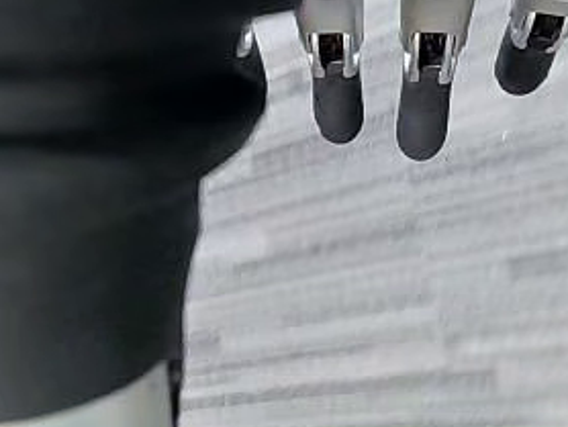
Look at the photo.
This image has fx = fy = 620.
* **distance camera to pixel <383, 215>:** 0.664 m
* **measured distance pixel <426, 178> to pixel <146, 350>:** 0.589 m
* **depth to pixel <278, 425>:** 0.784 m
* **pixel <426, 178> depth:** 0.628 m
